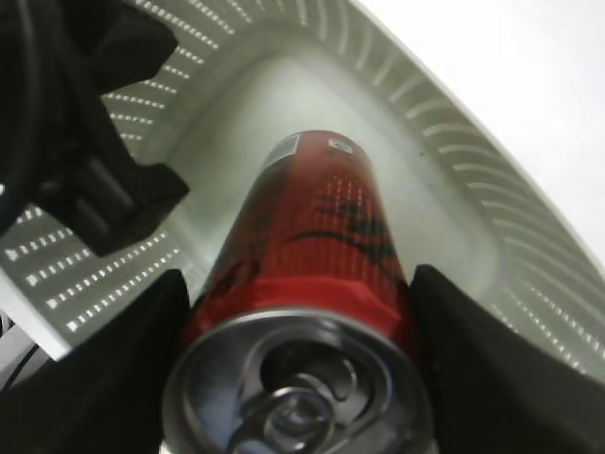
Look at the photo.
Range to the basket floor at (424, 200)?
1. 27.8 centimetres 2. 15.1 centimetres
1

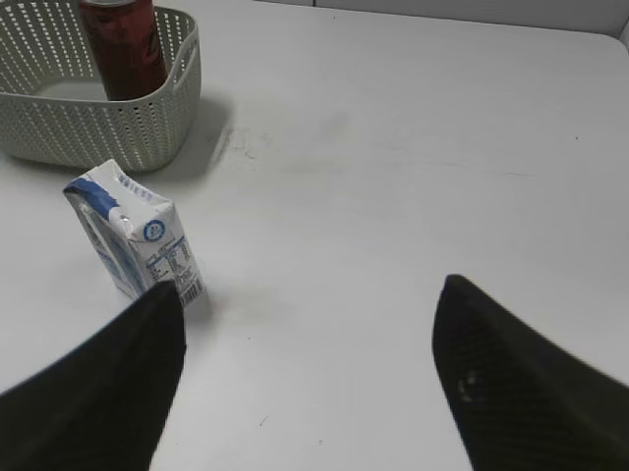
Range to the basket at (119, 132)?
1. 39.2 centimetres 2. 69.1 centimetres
1

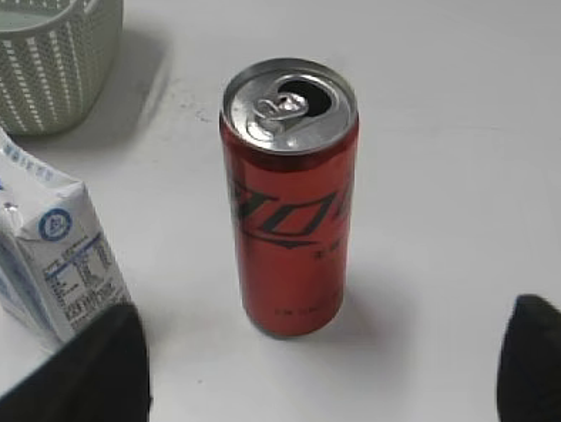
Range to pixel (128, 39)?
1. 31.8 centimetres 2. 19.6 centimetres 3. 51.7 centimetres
3

